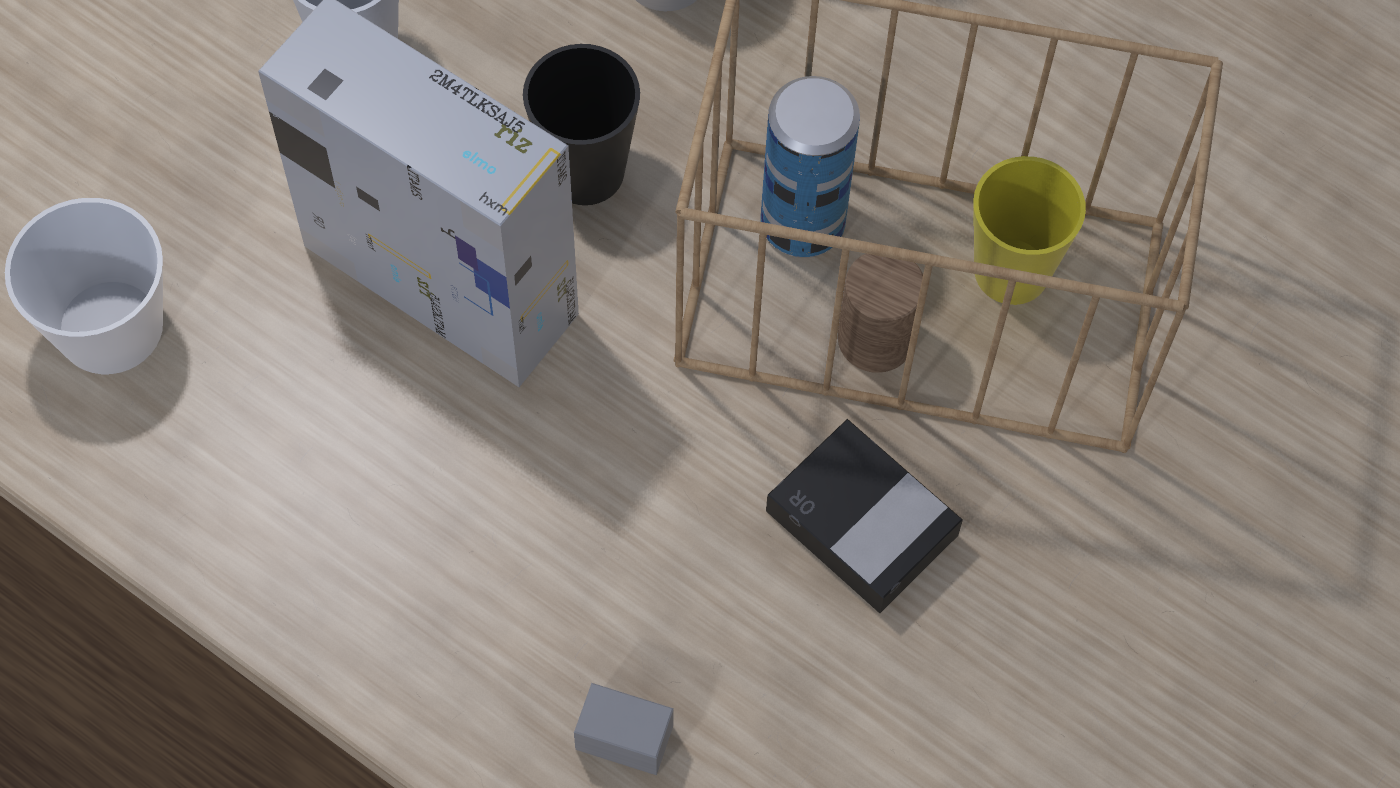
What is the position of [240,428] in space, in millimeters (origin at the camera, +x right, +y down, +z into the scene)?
(-275, 21, 1544)

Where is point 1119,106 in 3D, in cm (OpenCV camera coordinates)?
(24.3, -16.7, 149.4)

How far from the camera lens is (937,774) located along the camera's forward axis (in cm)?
146.0

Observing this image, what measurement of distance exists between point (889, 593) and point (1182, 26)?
1.480ft

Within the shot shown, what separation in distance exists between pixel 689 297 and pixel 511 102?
0.596ft

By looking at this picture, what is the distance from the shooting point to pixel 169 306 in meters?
1.577

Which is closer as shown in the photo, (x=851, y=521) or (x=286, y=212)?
(x=851, y=521)

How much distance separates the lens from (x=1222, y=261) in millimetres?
1601

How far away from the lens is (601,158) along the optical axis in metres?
1.547

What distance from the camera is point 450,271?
1.472m

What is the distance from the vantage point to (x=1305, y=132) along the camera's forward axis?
164.1 centimetres

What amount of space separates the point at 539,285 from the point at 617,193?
15.2 centimetres

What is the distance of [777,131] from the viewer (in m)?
1.483

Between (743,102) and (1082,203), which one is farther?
(743,102)

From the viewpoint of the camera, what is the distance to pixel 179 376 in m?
1.557

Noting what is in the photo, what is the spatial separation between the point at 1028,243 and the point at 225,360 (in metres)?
0.498
